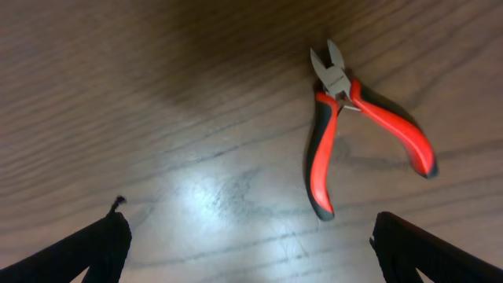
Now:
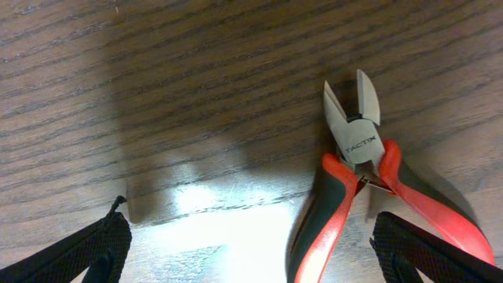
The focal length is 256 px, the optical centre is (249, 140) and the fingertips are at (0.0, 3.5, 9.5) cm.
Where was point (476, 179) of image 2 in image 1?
[413, 101]
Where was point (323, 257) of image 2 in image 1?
[325, 157]
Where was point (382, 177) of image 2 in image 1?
[352, 100]
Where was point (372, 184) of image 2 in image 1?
[347, 106]
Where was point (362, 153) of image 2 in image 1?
[338, 86]
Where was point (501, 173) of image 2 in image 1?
[427, 95]
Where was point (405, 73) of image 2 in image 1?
[356, 40]
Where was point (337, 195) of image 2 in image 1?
[327, 113]
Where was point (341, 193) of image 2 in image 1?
[329, 111]
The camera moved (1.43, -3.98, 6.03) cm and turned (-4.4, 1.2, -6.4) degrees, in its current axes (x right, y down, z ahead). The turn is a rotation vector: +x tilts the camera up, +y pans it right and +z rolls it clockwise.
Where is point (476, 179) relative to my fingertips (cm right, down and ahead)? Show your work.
In image 1: (413, 101)
Lens distortion: small
With the camera's turn undone = (413, 101) rotated by (4.4, -1.2, 6.4) degrees = (412, 100)
Parallax in y = 100 - 179 = -79 px
Pixels from centre = 100 - 140 = -40 px
Depth = (focal length * move down - pixels from centre * move ahead) / parallax = (256 * (-3.98) - (-40) * 6.03) / (-79) = (-1018.88 - (-241.2)) / (-79) = -777.68 / (-79) = 9.8 cm
Right of the camera: about 8.8 cm
Down from the camera: about 1.5 cm
From the fingertips = (right, down, depth) - fingertips = (8.8, 1.5, 9.8) - (0.0, 3.5, 9.5) = (8.8, -2.0, 0.3) cm
Would closing now pinch that exact spot? no
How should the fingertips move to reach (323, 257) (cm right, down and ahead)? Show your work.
In image 1: (325, 157)
Lens distortion: small
With the camera's turn undone = (325, 157) rotated by (4.4, -1.2, 6.4) degrees = (318, 145)
Parallax in y = 145 - 257 = -112 px
Pixels from centre = 145 - 140 = 5 px
Depth = (focal length * move down - pixels from centre * move ahead) / parallax = (256 * (-3.98) - 5 * 6.03) / (-112) = (-1018.88 - 30.15) / (-112) = -1049.03 / (-112) = 9.4 cm
Right of the camera = (x - centre x) * depth / focal length = (323 - 249) * 9.4 / 256 = 2.7 cm
Down from the camera = (y - centre y) * depth / focal length = (257 - 140) * 9.4 / 256 = 4.3 cm
From the fingertips = (right, down, depth) - fingertips = (2.7, 4.3, 9.4) - (0.0, 3.5, 9.5) = (2.7, 0.8, -0.1) cm
Would closing now pinch that exact spot? maybe
